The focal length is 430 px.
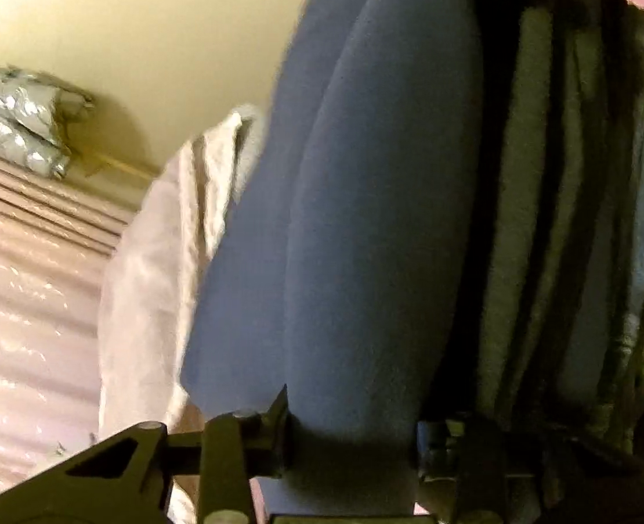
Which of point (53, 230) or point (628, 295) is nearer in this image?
point (628, 295)

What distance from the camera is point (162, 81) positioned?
153.5 cm

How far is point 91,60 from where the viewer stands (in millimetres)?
1413

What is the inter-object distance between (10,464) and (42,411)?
0.253 m

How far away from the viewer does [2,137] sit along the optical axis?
4.565 feet

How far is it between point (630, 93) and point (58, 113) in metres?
1.897

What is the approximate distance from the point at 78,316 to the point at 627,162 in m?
1.778

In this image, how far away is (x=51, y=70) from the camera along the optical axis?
142.0 cm

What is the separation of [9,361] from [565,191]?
1.758 meters

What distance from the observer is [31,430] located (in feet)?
4.156

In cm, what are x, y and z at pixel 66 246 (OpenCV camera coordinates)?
(-104.9, -8.6, 158.0)

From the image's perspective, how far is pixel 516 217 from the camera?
130 mm

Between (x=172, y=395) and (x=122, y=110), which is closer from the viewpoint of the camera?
(x=172, y=395)

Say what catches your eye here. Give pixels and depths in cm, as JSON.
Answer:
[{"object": "folded navy garment", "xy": [379, 223], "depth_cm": 11.2}, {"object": "silver crumpled bag", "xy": [17, 122], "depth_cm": 141.7}]

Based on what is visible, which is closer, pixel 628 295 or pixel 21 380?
pixel 628 295

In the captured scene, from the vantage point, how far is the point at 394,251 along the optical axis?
0.365 feet

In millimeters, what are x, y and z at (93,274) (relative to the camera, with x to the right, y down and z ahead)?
(-933, 33, 1618)

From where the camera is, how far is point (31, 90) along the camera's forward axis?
4.581 feet
